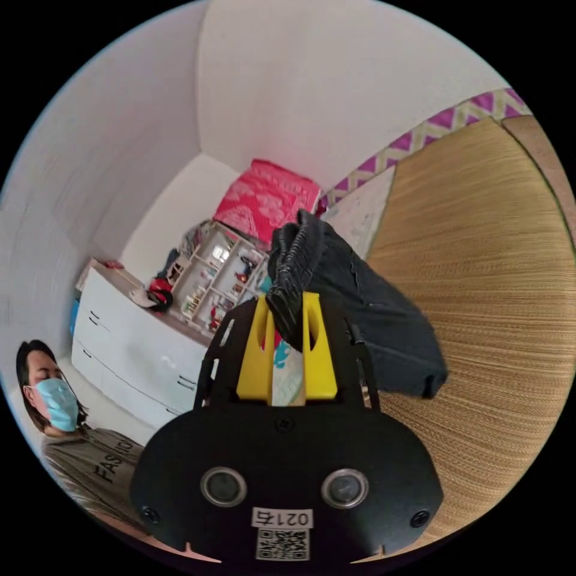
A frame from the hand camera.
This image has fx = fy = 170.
How far from the camera would you say the surface at 182,247 is in meters? It's roughly 1.71 m from the lens.
How far from the camera would you say the surface at 209,207 is in meters? It's roughly 1.92 m from the lens.
How far from the camera would you say the surface at 299,147 is in meters? It's roughly 1.29 m from the lens.
How far from the camera would you say the surface at 333,153 is in meters? It's roughly 1.20 m from the lens.
